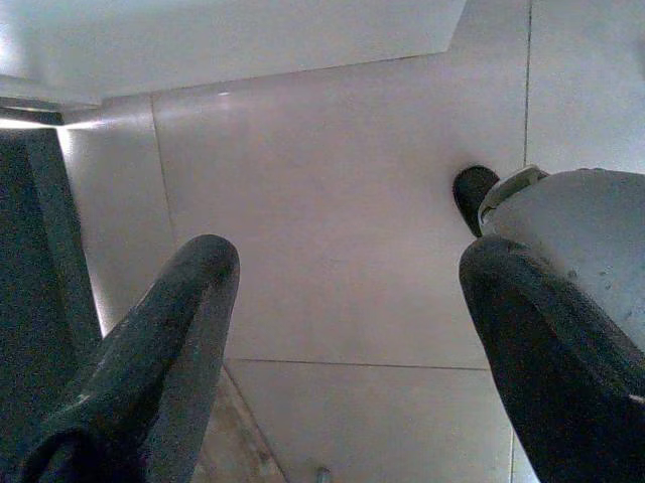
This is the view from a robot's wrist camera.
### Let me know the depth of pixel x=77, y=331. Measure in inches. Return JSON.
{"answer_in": 29.3}

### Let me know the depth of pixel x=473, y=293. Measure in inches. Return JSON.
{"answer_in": 3.8}

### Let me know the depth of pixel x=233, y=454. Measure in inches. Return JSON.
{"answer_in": 30.2}

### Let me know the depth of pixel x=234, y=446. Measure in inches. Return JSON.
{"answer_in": 30.1}

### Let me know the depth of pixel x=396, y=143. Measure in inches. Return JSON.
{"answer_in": 23.2}

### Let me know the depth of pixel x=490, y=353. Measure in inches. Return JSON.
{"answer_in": 3.6}

